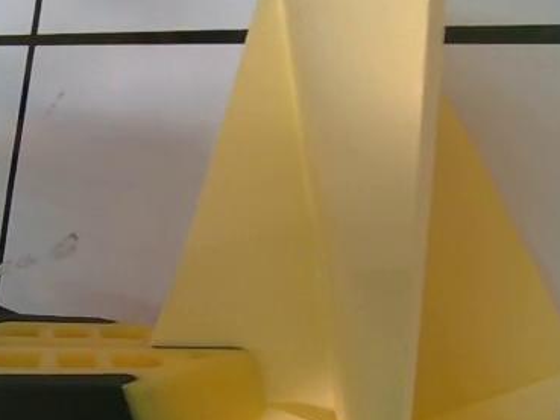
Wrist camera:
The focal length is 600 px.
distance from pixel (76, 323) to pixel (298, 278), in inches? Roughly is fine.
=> 2 inches.
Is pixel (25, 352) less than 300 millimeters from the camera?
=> Yes.
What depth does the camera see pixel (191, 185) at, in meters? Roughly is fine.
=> 0.17 meters.
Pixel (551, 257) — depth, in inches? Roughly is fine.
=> 5 inches.
